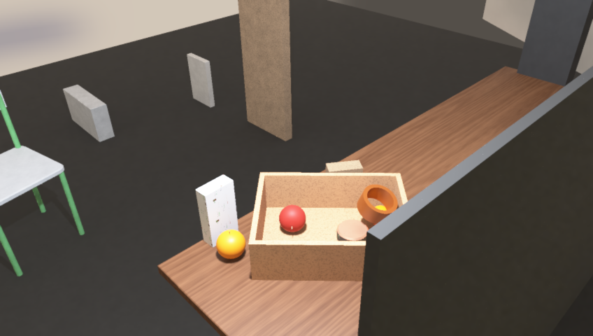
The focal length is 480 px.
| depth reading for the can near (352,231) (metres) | 1.29 |
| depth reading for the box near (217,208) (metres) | 1.25 |
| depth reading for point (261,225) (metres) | 1.30 |
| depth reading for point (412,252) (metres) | 0.61 |
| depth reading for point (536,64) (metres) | 2.17 |
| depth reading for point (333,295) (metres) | 1.15 |
